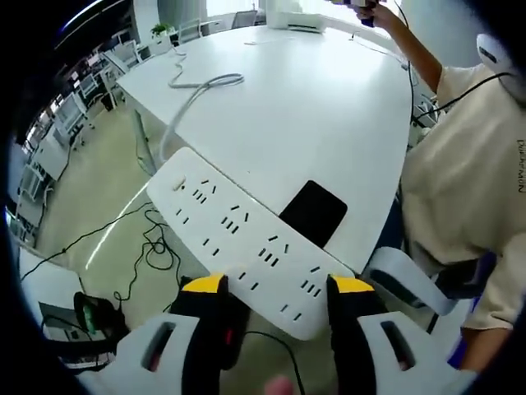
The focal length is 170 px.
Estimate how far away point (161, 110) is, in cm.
23.8
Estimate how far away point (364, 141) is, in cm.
21.2
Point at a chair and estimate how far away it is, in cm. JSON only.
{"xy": [411, 280], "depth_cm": 21.2}
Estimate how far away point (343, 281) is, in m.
0.094
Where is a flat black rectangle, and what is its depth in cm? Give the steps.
Location: (312, 212)
Opposite edges: (294, 197), (336, 228)
Span in the image = √((336 - 294)² + (228 - 197)²) = 52 px
Actual span ≈ 5.0 cm
Depth = focal length × actual span / span in the image = 170 × 5.0 / 52 = 16.3 cm
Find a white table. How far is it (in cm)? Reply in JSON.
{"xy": [329, 107], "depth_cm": 24.5}
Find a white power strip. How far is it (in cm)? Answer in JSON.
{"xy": [238, 234], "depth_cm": 13.7}
